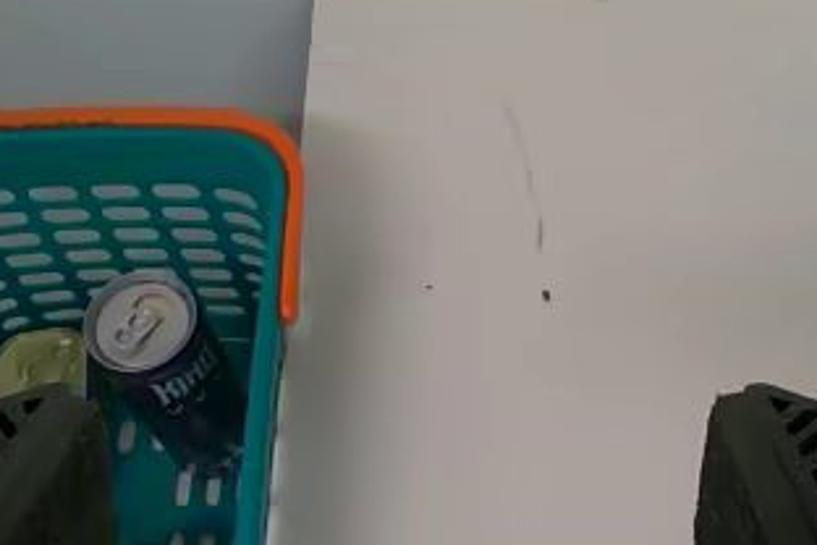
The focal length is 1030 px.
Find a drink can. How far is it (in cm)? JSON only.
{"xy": [150, 339], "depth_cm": 48.5}
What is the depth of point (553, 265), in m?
0.512
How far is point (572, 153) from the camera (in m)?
0.543
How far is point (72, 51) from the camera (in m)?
0.654
